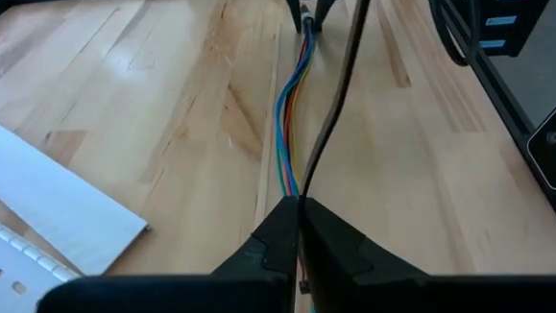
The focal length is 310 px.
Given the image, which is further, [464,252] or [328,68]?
[328,68]

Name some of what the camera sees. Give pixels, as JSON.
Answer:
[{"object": "cables", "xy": [291, 114]}, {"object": "thicker dark cable", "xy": [346, 76]}]

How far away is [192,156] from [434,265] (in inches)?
7.99

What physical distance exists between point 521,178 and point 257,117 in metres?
0.215

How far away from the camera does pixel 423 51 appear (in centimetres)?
33.8

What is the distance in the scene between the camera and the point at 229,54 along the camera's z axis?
376mm

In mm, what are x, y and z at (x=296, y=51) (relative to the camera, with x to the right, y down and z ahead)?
(21, -123, 363)

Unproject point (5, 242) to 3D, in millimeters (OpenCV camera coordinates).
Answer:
(-212, 67, 235)

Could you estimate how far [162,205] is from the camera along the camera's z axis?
0.799 feet

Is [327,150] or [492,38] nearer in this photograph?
[327,150]

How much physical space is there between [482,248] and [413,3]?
1.090 ft

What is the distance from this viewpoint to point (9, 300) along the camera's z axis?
20.6 cm

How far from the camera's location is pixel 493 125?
262mm

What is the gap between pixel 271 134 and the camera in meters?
0.281

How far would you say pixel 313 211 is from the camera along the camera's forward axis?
92 mm

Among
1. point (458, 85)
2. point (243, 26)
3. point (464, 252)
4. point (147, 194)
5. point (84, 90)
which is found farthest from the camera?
point (243, 26)

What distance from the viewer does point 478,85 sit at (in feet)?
0.966

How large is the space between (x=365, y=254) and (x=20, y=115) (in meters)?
0.418
